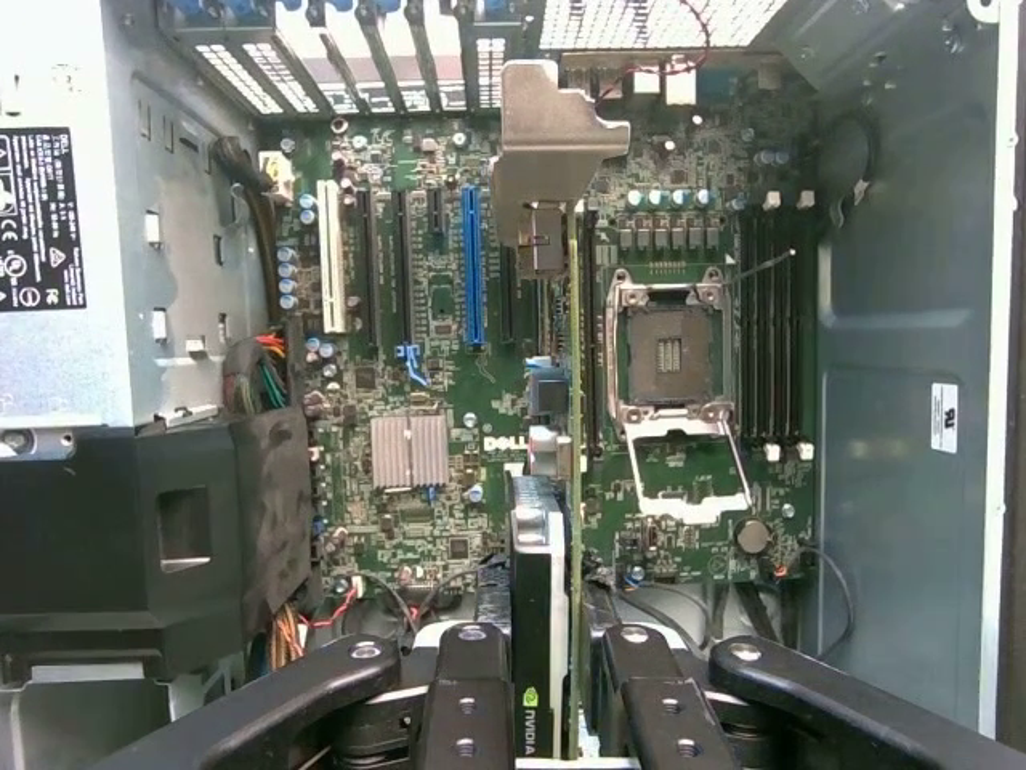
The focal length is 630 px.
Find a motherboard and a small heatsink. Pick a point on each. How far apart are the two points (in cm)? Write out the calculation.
Motherboard: at (401, 345), depth ≈ 36.5 cm
Small heatsink: at (411, 449), depth ≈ 37.7 cm
Offset in the image plane ≈ 6.1 cm
Depth offset = 37.7 - 36.5 = 1.2 cm
Distance = √(offset in the image plane² + depth offset²) = √(6.1² + 1.2²) = 6.2 cm
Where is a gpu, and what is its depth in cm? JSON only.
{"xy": [542, 594], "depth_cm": 12.7}
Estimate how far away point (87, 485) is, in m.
0.231
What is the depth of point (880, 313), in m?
0.323
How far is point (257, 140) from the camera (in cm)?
36.0
